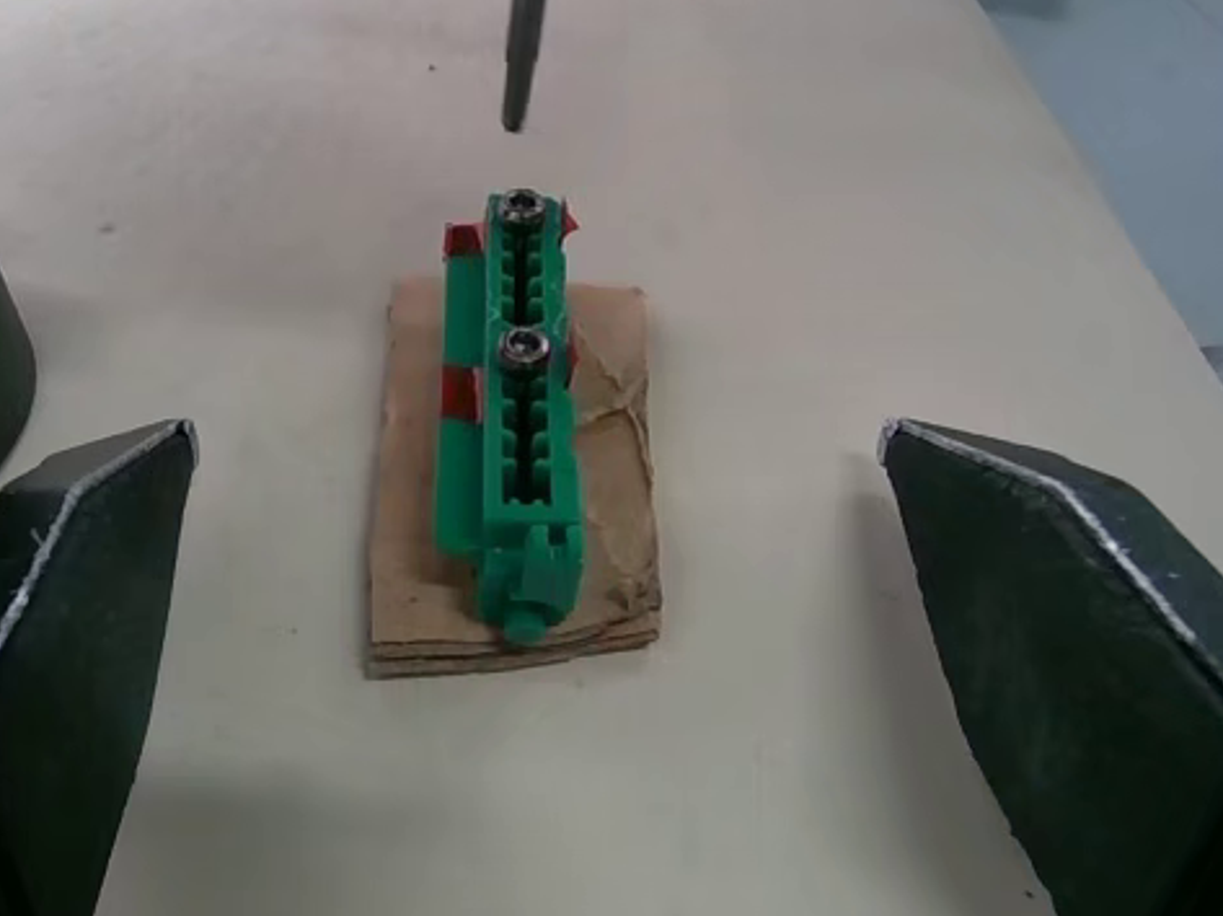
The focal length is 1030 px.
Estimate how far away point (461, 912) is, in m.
0.08
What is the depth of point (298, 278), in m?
0.13
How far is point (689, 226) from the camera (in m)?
0.14
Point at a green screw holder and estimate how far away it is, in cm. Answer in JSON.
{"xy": [505, 477], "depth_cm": 8.9}
